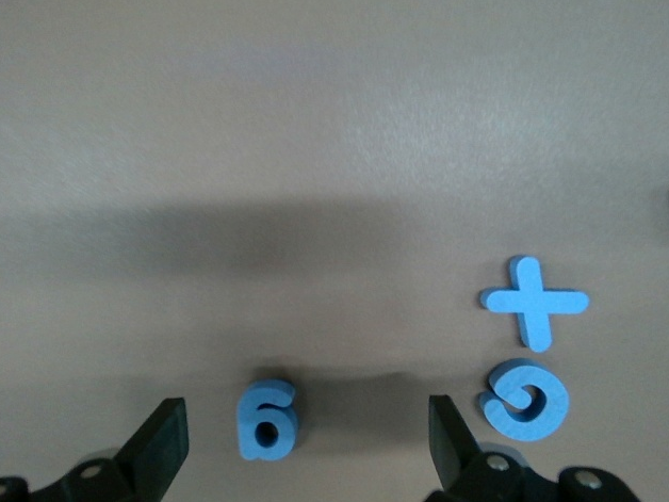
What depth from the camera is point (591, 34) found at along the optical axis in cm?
14.6

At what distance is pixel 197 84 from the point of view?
0.511ft

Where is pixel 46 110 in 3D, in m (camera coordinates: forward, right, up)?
(0.160, -0.113, 0.055)

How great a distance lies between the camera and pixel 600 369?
16.4cm

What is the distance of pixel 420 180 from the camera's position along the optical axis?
157 mm

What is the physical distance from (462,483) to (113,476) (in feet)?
0.280

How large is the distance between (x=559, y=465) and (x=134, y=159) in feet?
0.704

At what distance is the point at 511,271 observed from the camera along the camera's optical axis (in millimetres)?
159

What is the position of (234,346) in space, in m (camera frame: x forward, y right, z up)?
(0.170, -0.041, -0.040)

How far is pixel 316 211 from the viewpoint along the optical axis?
0.526ft

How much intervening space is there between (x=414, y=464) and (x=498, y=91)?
0.504 feet

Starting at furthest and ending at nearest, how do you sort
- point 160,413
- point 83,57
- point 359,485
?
1. point 359,485
2. point 83,57
3. point 160,413

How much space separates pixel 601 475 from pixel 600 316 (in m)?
0.083

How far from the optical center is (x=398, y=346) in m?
0.167

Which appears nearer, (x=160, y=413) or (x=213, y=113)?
(x=160, y=413)

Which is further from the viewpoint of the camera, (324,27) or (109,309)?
(109,309)

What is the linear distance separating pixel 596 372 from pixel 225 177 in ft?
0.548

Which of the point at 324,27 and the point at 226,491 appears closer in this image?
the point at 324,27

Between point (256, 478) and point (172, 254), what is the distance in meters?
0.104

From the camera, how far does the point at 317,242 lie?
0.162 metres

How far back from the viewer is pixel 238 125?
157mm

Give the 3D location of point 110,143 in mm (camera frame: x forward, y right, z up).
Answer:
(161, -88, 42)

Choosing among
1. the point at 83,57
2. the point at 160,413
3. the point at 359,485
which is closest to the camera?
the point at 160,413
